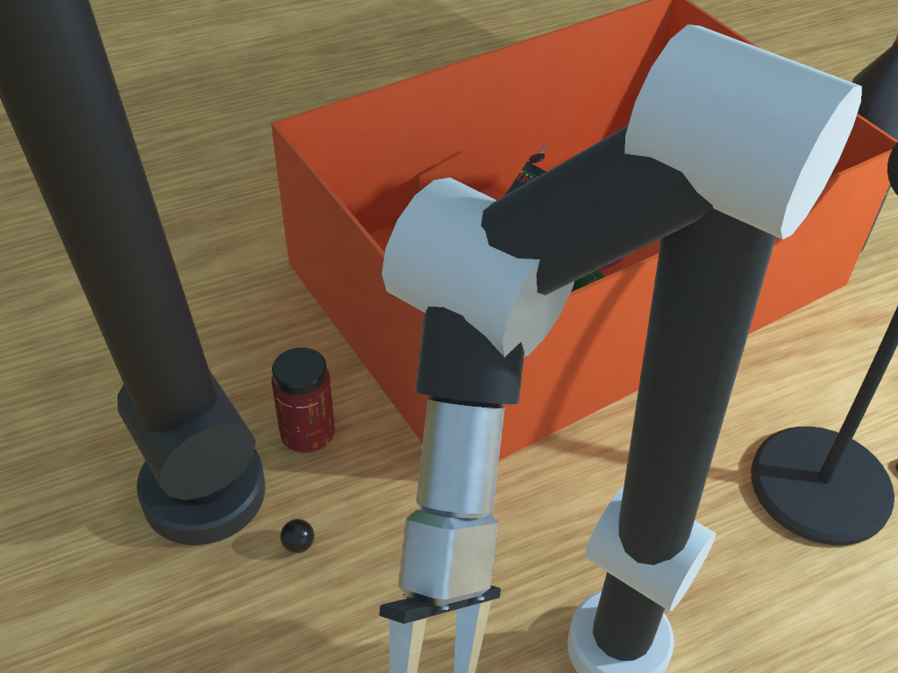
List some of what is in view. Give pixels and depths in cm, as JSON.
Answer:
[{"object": "ball", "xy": [297, 535], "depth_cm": 101.2}]

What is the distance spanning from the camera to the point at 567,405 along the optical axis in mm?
1122

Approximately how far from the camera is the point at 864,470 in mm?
1099

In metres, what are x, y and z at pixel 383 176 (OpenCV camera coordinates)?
(-0.084, -0.205, 1.308)

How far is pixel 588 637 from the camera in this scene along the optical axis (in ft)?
3.09

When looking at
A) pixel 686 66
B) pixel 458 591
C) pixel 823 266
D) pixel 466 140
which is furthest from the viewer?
pixel 466 140

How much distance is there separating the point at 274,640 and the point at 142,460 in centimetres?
26.5

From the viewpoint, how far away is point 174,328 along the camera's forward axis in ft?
2.81

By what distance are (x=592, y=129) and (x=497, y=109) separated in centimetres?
19.5

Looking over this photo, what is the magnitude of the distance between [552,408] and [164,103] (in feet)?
2.72

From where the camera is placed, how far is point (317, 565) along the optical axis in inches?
40.40

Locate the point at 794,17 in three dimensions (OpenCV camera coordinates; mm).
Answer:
(598, -552, 1771)

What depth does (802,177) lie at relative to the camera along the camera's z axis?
0.43m

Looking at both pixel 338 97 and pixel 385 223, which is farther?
pixel 338 97

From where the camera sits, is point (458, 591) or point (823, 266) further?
point (823, 266)

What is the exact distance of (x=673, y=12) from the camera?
1.40 meters

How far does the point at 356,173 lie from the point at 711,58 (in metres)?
0.87

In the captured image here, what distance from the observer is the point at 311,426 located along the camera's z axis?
1082mm
